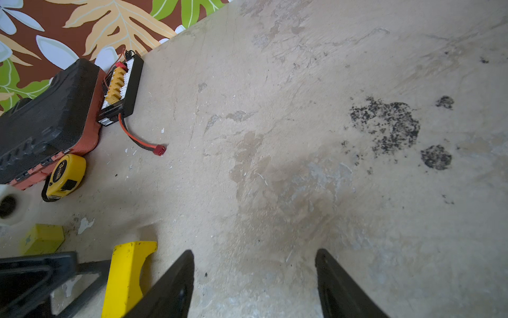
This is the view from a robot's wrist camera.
Prompt: how far do the fingers have to go forward to get to the small yellow block seen at 42,238
I need it in centimetres. Return JSON.
Response: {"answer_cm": 10.6}

Prompt: Please say if the small yellow block seen at 42,238 is on the left or right of the tool. Return JSON.
Response: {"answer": "left"}

